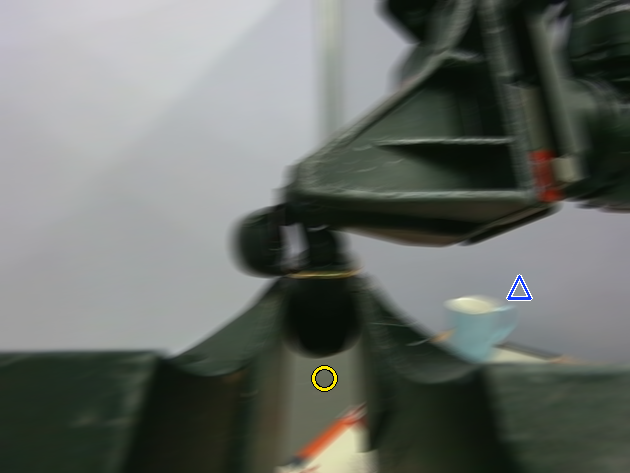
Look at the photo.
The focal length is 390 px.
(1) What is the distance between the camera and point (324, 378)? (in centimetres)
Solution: 69.0 cm
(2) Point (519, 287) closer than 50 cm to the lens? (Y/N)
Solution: N
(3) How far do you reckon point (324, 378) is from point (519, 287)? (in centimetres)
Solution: 42.8 cm
